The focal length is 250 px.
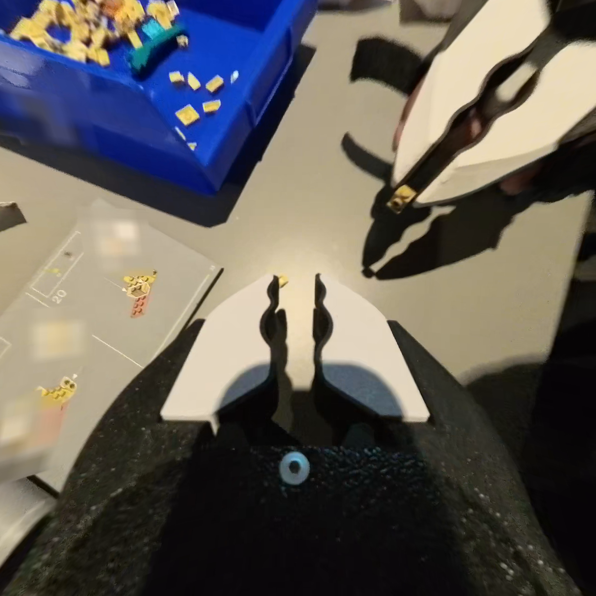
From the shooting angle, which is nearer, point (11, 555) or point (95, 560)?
point (95, 560)

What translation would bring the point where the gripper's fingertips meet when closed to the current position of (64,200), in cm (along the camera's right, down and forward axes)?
(-20.0, -7.3, 7.2)

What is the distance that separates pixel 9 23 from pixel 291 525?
46.1 cm

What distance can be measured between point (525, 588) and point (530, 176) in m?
0.234

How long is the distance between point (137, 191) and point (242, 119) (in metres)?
0.112

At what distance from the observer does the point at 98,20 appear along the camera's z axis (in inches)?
9.77

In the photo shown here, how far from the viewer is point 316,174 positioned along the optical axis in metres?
0.219

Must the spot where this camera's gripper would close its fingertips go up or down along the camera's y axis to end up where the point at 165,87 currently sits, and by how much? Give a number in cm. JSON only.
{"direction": "up", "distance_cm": 18.9}

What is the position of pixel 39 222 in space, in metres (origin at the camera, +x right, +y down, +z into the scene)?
(-0.217, -0.063, 0.210)

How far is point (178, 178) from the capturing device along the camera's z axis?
204 millimetres

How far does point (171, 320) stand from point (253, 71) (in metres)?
0.190

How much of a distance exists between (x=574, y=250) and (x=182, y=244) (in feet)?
1.033

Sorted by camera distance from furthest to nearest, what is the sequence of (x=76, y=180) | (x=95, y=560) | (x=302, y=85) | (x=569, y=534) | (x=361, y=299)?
(x=302, y=85), (x=76, y=180), (x=569, y=534), (x=361, y=299), (x=95, y=560)

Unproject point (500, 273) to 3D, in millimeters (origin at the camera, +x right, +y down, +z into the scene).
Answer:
(160, -19, 197)

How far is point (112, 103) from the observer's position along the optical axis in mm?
134

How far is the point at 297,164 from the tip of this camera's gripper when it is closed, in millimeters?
133

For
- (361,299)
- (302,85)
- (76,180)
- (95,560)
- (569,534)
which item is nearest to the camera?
(95,560)

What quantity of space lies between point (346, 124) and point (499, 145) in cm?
16.1

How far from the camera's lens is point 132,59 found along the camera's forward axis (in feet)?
0.745

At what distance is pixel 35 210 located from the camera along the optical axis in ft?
0.698

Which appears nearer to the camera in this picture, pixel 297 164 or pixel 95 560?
pixel 95 560

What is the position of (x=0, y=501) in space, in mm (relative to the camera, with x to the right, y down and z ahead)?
(-171, 117, 144)

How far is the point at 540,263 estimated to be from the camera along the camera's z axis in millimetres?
199

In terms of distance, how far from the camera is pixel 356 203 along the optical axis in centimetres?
21.3

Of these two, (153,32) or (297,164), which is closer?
(297,164)

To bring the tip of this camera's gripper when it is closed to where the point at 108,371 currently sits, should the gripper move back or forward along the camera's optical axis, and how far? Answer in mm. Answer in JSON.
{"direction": "forward", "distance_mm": 37}

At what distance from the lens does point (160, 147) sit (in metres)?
0.160
